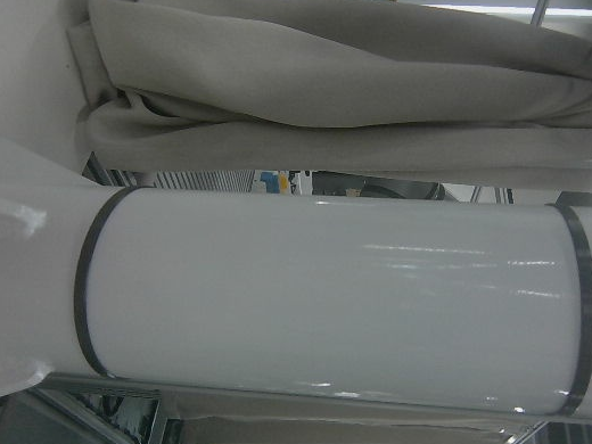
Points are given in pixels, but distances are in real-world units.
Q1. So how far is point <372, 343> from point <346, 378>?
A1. 3.1 centimeters

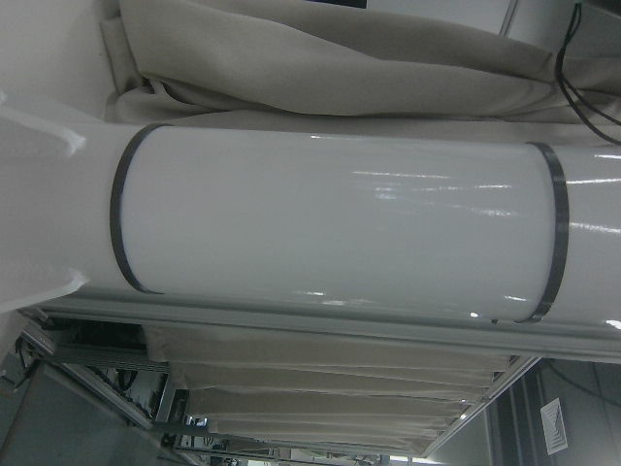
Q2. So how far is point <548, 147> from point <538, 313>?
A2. 10.6 centimeters

